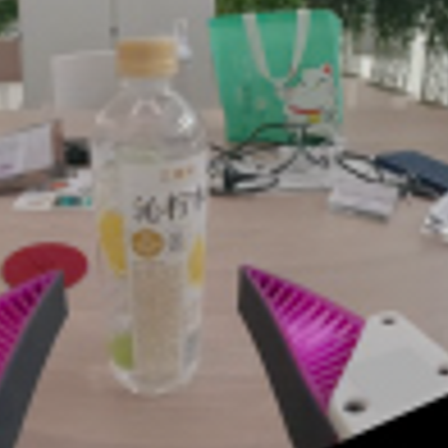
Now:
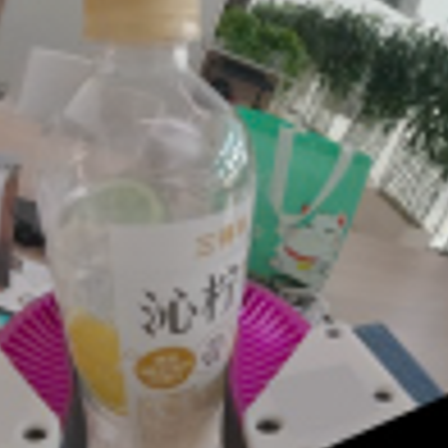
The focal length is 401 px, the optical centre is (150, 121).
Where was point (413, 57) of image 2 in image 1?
out of view
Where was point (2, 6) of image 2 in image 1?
[20, 61]
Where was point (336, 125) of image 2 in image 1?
[363, 63]
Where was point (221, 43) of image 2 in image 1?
hidden
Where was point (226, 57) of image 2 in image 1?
hidden
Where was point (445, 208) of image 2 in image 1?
out of view
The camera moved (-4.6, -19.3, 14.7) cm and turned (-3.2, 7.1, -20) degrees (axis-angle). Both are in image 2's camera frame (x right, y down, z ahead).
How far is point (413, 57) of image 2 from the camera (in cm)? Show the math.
Same point in image 1: out of view, so can't triangulate
Estimated depth ≈ 295.5 cm
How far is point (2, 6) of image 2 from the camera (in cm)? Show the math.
Same point in image 1: (20, 61)
Lens distortion: too large to triangulate
Estimated depth ≈ 292.4 cm
